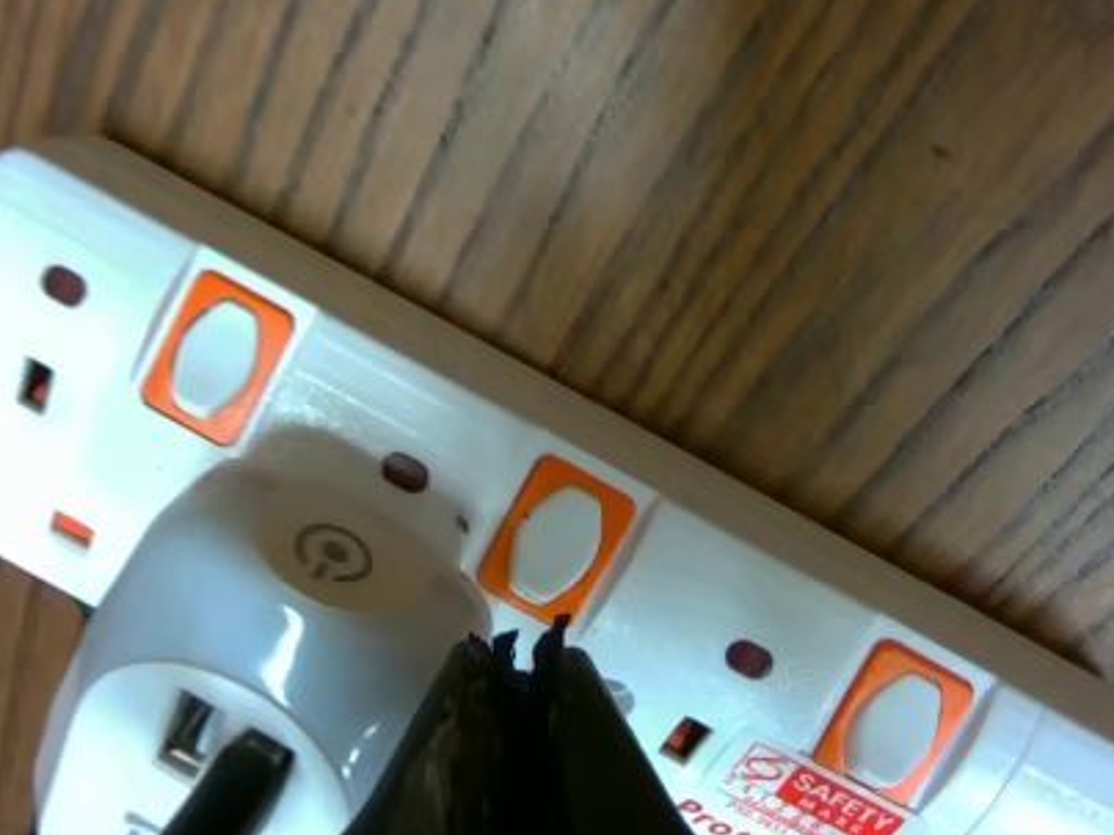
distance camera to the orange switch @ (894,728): 12 cm
